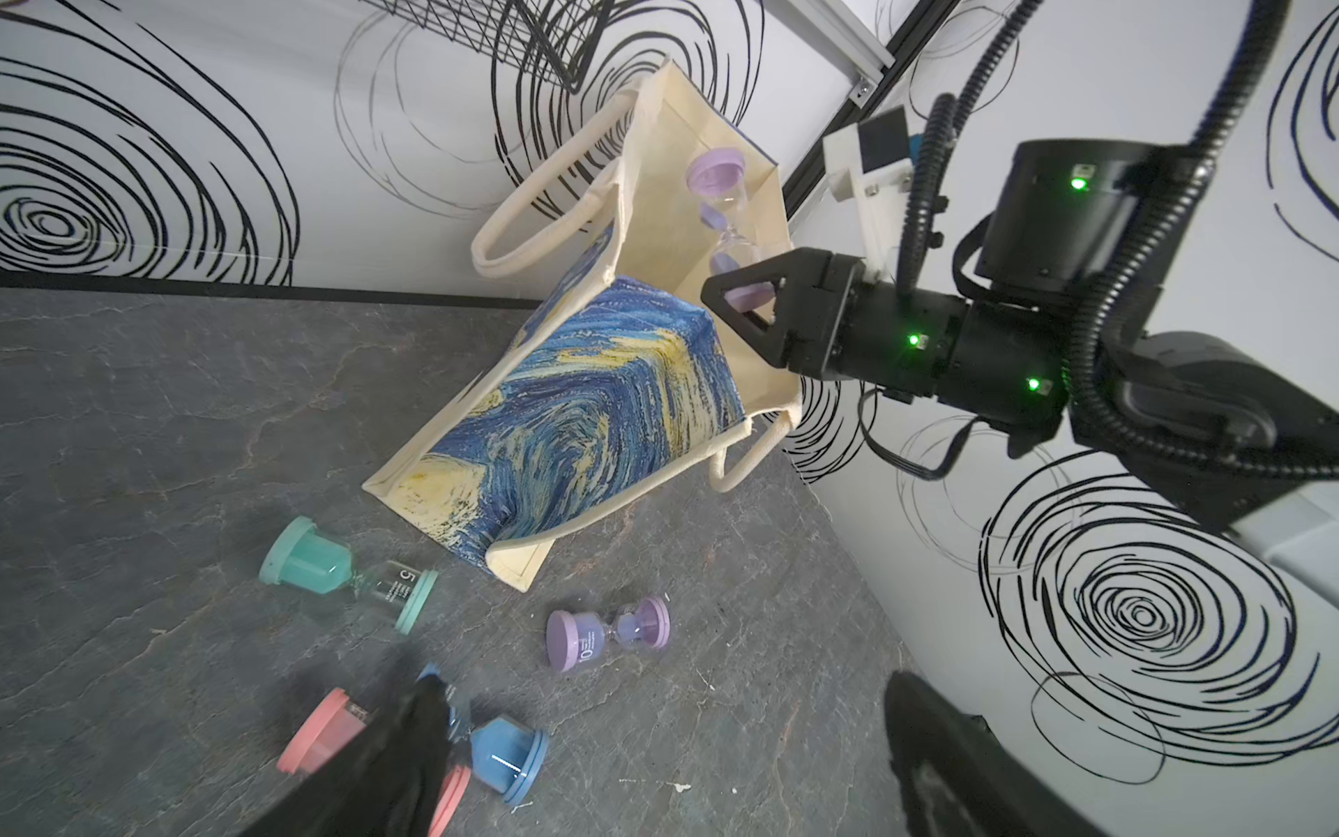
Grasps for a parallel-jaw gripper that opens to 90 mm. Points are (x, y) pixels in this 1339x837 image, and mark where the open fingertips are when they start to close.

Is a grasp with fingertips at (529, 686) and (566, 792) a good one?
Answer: No

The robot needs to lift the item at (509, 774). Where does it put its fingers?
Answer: [[483, 706], [511, 827]]

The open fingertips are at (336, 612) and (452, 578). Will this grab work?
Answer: No

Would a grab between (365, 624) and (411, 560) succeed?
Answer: No

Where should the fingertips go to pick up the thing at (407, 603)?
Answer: [[351, 590], [434, 612]]

